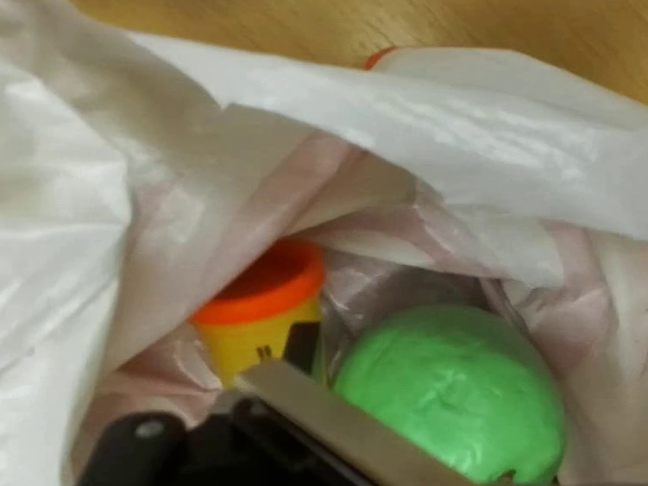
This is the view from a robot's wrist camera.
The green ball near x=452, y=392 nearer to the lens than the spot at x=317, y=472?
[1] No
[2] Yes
1
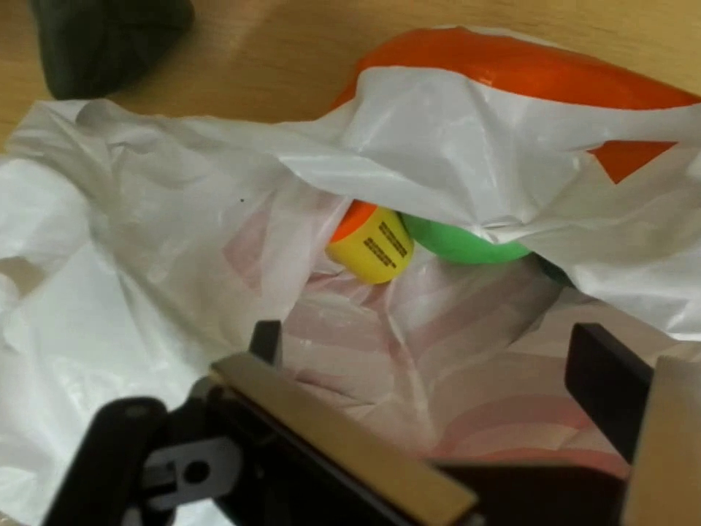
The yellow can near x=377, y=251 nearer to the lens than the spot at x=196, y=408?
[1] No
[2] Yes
1
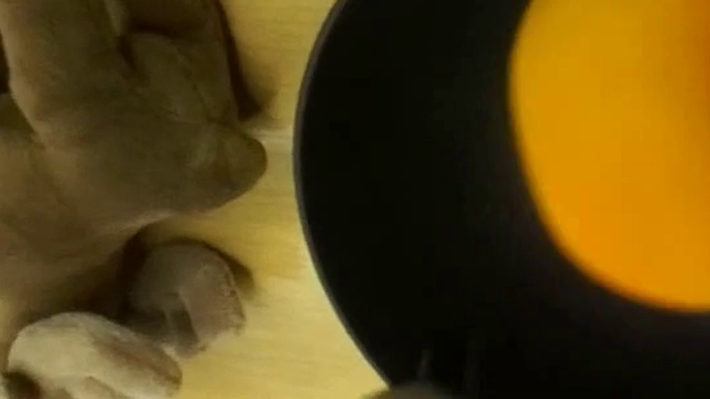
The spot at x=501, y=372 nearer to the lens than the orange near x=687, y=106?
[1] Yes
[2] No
2
